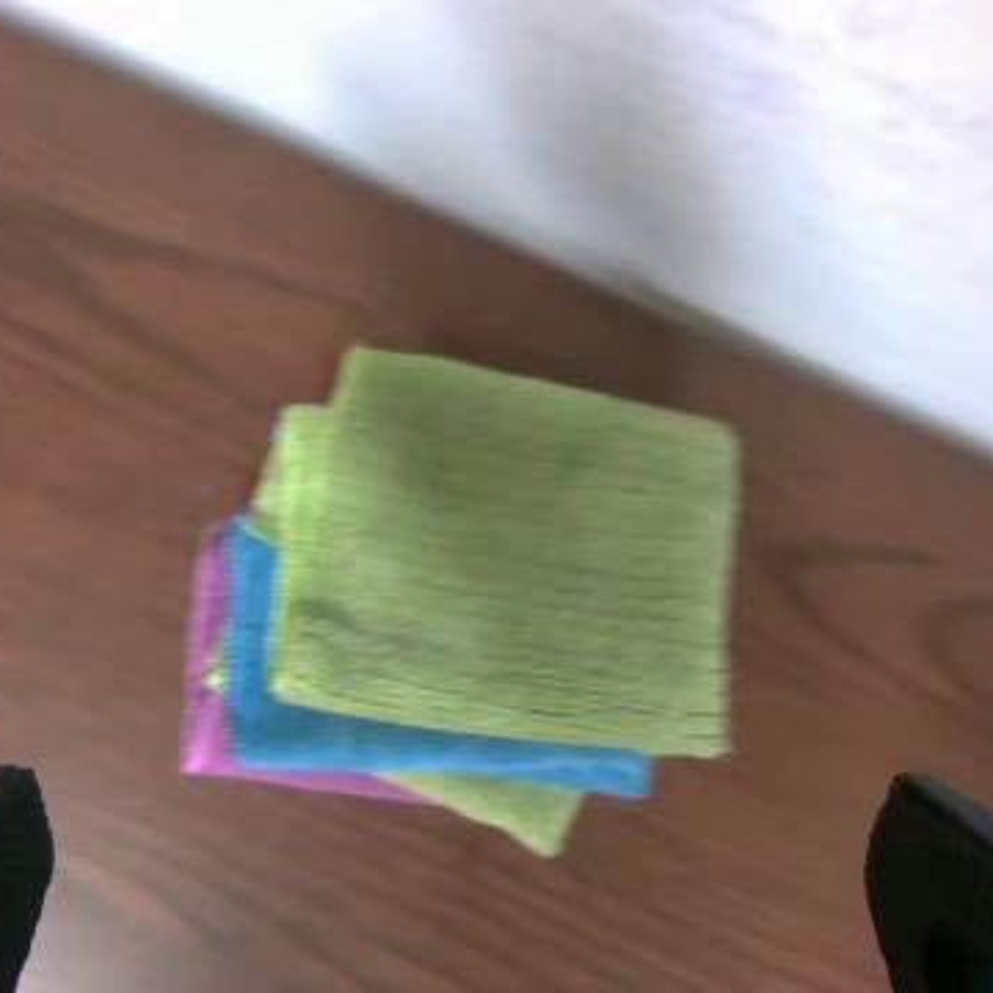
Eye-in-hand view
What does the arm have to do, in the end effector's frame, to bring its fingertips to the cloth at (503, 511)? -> 1.8 cm right; 6.6 cm down; 20.1 cm forward
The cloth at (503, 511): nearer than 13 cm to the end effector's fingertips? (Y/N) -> N
